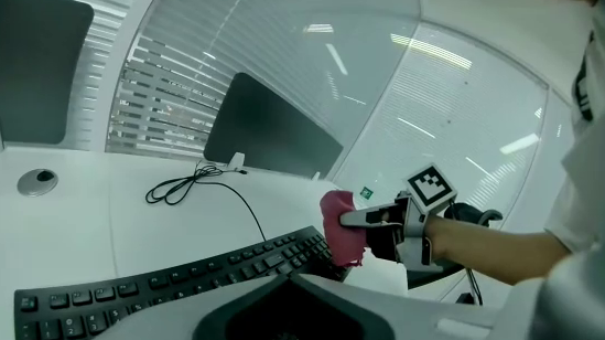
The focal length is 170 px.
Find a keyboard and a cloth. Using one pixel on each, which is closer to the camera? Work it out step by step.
Keyboard: pixel (179, 285), depth ≈ 12.7 cm
Cloth: pixel (336, 225), depth ≈ 30.0 cm
Compare the depths: 12.7 < 30.0
Answer: keyboard
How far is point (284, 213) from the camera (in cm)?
40.4
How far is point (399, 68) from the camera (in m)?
0.912
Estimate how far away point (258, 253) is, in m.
0.215
